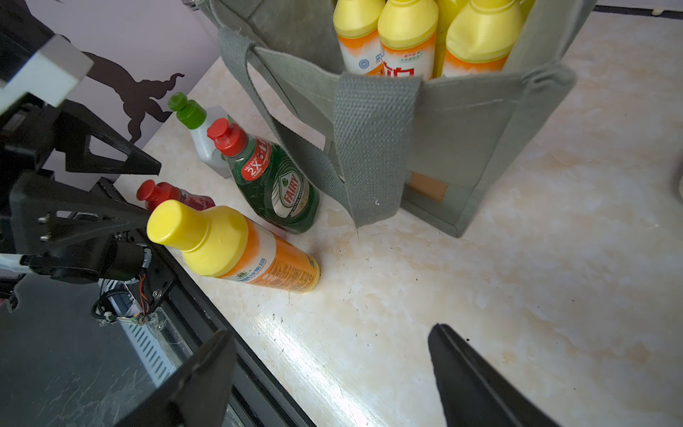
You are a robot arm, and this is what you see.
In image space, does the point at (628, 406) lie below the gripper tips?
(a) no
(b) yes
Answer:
(b)
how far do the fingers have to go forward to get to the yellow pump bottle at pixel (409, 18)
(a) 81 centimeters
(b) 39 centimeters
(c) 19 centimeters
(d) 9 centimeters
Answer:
(c)
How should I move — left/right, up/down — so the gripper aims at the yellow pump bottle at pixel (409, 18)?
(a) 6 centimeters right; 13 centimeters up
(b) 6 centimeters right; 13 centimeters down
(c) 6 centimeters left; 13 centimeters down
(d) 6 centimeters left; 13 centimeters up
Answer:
(a)
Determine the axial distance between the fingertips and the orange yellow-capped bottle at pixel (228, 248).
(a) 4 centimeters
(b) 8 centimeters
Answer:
(b)
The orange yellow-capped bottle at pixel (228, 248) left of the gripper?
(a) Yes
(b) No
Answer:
(a)
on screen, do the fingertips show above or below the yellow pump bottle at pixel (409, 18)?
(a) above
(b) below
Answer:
(b)
